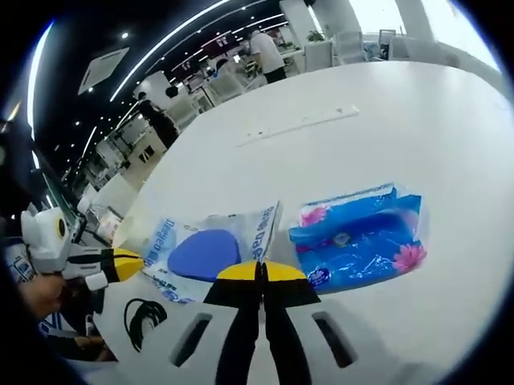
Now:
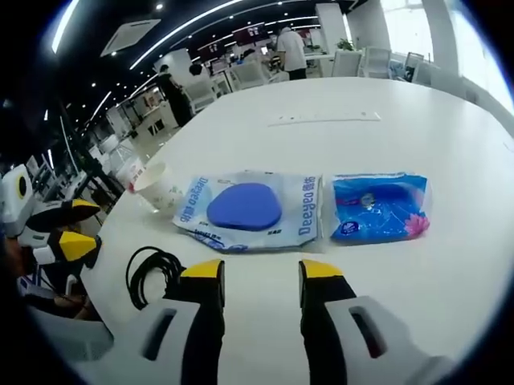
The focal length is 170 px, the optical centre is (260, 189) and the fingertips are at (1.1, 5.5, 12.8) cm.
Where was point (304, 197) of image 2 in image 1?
[255, 240]
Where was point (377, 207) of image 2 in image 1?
[355, 247]
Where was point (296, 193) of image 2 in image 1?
[251, 236]
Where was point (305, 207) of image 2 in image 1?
[254, 254]
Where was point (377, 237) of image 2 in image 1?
[355, 282]
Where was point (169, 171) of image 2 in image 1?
[136, 224]
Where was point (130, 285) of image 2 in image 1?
[129, 330]
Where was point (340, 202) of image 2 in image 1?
[306, 248]
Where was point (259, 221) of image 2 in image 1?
[214, 271]
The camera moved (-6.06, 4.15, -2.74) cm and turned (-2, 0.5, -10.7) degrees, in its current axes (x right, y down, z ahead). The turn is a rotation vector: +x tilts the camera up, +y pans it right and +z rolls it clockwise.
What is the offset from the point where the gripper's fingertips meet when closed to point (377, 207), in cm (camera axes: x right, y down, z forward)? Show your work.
Same point in image 1: (355, 247)
Lens distortion: too large to triangulate
Depth: about 16.2 cm
Right of the camera: about 13.6 cm
Down from the camera: about 2.1 cm
Offset = (right, down, depth) - fingertips = (13.6, 2.1, 16.2) - (1.1, 5.5, 12.8) = (12.5, -3.4, 3.4) cm
Is that point where the fingertips would close? no
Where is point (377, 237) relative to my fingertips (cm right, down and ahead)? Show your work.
Same point in image 1: (355, 282)
Lens distortion: too large to triangulate
Depth: about 14.8 cm
Right of the camera: about 12.8 cm
Down from the camera: about 5.3 cm
Offset = (right, down, depth) - fingertips = (12.8, 5.3, 14.8) - (1.1, 5.5, 12.8) = (11.7, -0.2, 2.0) cm
Is that point where the fingertips would close? no
